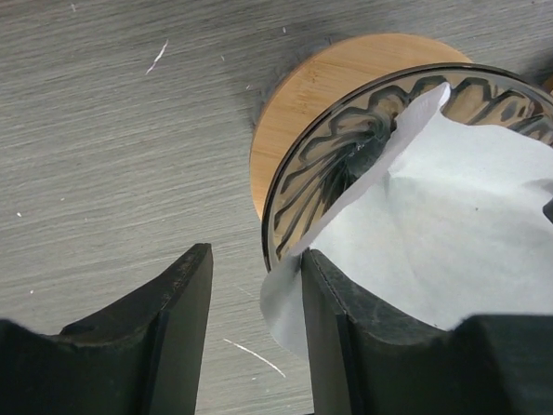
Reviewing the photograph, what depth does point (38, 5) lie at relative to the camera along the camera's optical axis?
0.234 m

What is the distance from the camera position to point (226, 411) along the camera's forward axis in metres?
0.415

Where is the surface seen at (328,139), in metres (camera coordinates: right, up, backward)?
(0.017, 0.023, -0.135)

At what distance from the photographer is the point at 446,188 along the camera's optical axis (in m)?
0.134

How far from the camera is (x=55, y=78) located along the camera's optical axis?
25.4 centimetres

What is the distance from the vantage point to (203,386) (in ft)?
1.293

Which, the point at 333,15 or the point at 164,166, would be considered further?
the point at 164,166

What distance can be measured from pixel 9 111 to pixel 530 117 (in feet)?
0.957

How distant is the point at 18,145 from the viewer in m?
0.271

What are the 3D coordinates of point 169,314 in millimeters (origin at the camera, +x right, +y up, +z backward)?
(-22, -22, -82)

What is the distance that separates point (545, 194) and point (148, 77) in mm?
229

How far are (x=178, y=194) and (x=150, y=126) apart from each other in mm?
55

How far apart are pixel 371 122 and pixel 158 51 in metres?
0.176

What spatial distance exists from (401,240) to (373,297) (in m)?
0.060

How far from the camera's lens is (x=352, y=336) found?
7.2cm

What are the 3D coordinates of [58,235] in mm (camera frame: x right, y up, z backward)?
(-170, -22, -305)

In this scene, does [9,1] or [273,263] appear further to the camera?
[9,1]

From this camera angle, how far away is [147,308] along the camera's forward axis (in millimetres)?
85

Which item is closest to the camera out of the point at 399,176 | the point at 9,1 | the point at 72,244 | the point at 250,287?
the point at 399,176

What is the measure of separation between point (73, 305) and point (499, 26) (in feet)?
1.265

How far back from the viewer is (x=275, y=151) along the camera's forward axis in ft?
0.598

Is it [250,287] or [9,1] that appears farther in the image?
[250,287]

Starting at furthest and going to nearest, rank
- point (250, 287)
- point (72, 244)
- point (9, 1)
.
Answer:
point (250, 287), point (72, 244), point (9, 1)
